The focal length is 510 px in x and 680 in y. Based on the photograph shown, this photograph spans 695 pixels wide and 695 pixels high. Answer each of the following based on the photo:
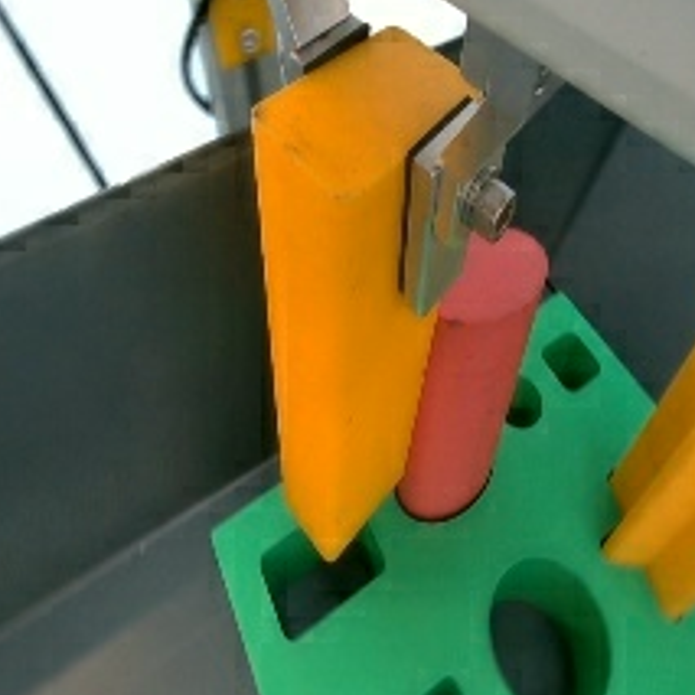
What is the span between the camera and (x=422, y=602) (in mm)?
231

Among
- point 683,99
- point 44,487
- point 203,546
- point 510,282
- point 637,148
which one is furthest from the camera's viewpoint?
point 637,148

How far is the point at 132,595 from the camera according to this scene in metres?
0.286

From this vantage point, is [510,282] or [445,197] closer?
[445,197]

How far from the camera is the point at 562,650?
26.0 cm

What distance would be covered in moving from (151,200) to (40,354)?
0.074m

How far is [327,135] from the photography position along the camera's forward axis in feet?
0.388

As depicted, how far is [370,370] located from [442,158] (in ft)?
0.199

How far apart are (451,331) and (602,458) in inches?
5.30

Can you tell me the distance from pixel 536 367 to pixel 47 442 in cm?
25.8

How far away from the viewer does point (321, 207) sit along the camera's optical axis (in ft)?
0.376

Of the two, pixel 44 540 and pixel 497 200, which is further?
pixel 44 540

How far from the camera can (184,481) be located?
30.0 centimetres

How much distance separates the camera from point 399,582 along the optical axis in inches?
9.27

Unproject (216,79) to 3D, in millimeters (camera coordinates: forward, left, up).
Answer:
(281, 73, 112)

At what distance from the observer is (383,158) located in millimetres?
116

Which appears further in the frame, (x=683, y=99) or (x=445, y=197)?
(x=445, y=197)

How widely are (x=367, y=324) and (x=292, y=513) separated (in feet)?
0.422

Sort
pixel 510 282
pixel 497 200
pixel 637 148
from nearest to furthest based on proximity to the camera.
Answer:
pixel 497 200 → pixel 510 282 → pixel 637 148

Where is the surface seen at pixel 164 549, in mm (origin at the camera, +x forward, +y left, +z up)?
(297, 106, -88)

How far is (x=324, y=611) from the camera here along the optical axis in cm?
27.4

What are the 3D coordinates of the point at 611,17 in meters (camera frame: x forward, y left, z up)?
(0.064, -0.034, 0.032)

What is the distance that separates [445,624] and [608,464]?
0.106m
